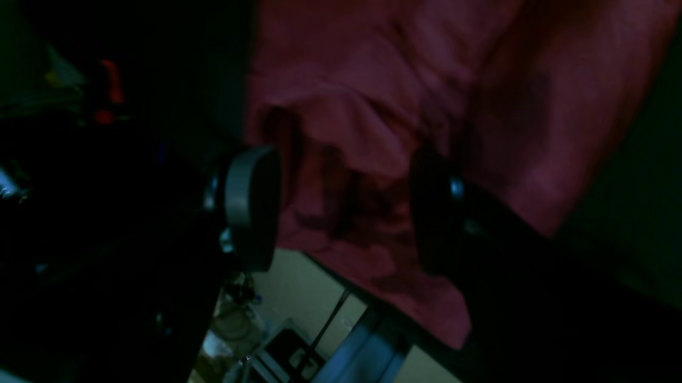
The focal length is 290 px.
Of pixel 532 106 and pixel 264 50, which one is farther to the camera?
pixel 264 50

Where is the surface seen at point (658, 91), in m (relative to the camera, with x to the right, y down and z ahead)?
(0.119, -0.038, 0.108)

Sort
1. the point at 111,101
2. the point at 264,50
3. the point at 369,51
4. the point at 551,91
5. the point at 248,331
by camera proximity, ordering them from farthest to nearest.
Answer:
the point at 248,331 → the point at 111,101 → the point at 264,50 → the point at 369,51 → the point at 551,91

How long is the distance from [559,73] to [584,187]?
46 millimetres

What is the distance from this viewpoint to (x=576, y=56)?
97mm

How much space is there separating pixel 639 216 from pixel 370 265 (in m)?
0.146

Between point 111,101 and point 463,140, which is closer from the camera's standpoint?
point 463,140

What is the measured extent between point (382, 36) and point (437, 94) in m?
0.039

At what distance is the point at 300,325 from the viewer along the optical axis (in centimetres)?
195.9

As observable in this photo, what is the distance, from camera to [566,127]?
104mm

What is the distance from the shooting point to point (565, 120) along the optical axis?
103mm

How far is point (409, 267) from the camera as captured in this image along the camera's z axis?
19.3 centimetres

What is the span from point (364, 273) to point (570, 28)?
18.1 cm

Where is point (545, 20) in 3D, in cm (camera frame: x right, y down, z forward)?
(7.2, -6.1, 10.2)

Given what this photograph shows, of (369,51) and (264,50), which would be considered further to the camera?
(264,50)

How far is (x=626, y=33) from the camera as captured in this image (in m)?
0.092

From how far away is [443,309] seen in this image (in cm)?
19.2

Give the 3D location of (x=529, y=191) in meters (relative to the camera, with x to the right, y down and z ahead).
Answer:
(0.074, 0.000, 0.115)

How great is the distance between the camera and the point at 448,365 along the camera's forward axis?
0.711 ft

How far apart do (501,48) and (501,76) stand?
0.011 m

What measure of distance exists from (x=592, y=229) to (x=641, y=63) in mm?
74

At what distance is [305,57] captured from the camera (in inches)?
6.95

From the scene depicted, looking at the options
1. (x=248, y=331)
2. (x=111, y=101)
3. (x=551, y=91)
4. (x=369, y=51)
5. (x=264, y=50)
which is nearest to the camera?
(x=551, y=91)
